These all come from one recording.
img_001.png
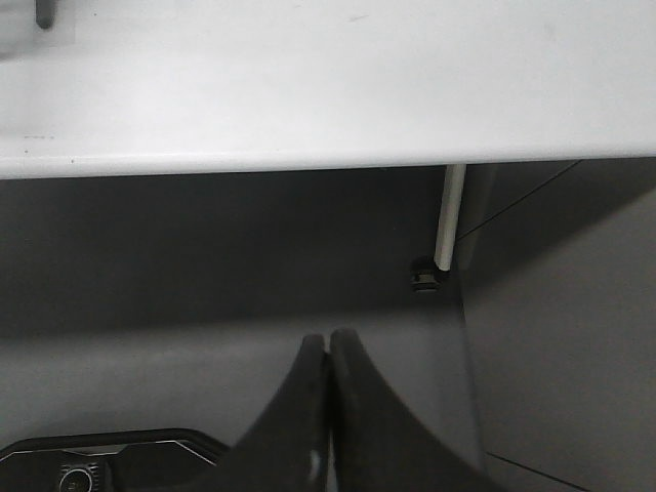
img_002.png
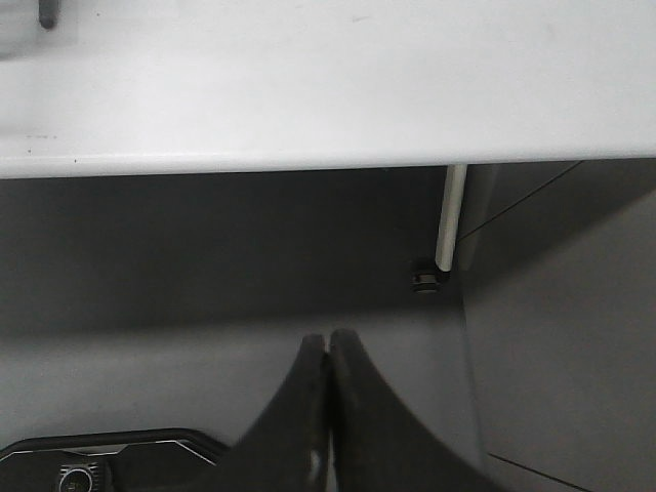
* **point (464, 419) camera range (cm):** 109.7
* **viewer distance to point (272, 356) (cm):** 108.6
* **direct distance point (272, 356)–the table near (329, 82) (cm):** 78.7
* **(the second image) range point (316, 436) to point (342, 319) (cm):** 106.3
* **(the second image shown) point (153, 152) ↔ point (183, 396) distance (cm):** 79.6
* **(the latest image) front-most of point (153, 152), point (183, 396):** point (153, 152)
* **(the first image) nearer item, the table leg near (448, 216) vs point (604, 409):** point (604, 409)
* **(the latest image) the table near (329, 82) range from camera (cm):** 40.9
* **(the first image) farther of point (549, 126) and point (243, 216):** point (243, 216)
